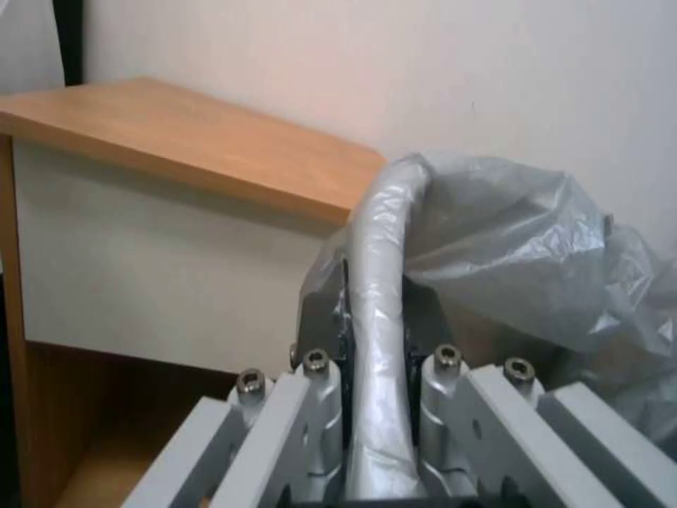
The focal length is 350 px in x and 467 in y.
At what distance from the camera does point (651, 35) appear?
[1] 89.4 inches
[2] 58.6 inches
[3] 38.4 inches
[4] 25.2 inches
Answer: 4
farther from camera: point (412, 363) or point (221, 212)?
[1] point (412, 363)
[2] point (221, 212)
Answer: 2
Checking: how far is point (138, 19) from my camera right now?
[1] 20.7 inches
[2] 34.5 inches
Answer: 1
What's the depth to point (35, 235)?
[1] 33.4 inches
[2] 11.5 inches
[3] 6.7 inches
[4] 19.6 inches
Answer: 2
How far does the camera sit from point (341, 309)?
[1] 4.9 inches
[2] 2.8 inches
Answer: 1
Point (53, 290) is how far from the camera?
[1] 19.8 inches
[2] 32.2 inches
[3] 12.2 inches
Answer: 3
